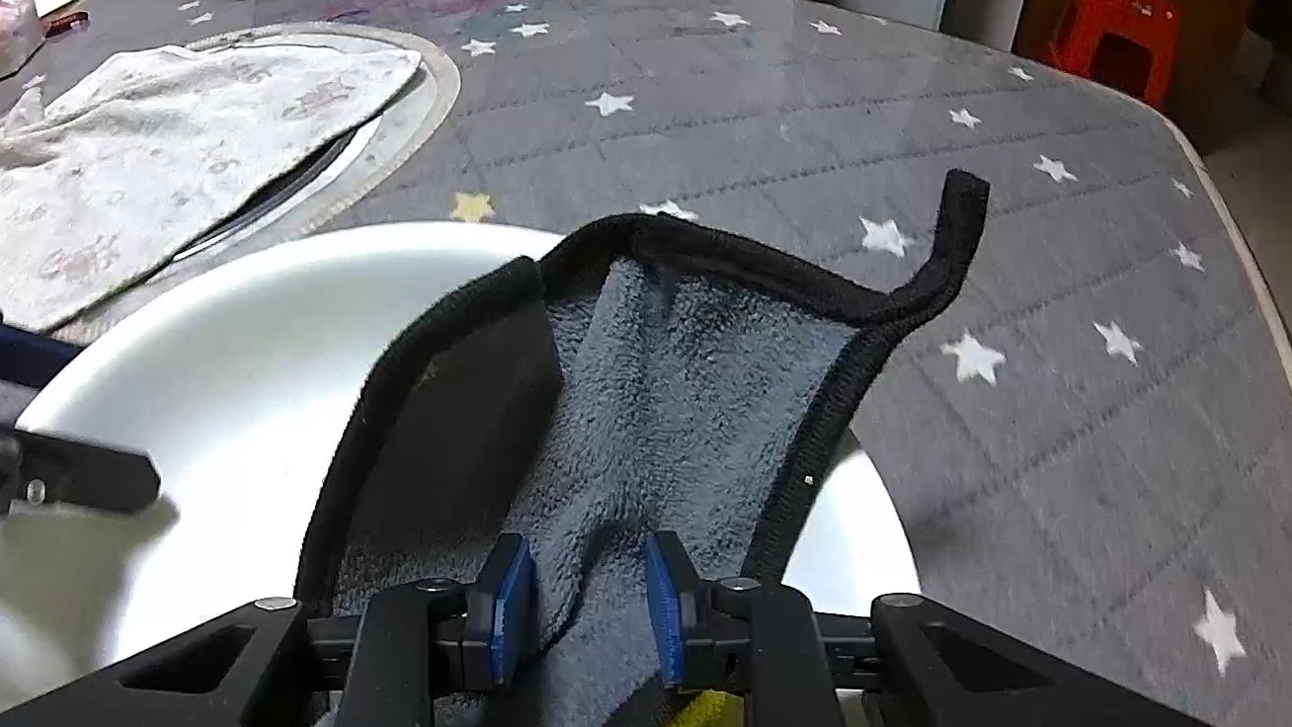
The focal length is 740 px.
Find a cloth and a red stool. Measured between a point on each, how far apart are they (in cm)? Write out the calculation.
Cloth: at (616, 389), depth ≈ 14.2 cm
Red stool: at (1115, 38), depth ≈ 143.7 cm
Offset across the image ≈ 163.2 cm
Depth offset = 143.7 − 14.2 = 129.5 cm
Straight-line distance = √(offset across the image² + depth offset²) = √(163.2² + 129.5²) = 208.3 cm
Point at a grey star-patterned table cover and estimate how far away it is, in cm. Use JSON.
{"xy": [1098, 456], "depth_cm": 20.3}
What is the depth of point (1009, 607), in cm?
17.0
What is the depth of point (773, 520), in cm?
14.0
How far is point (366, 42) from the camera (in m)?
0.42
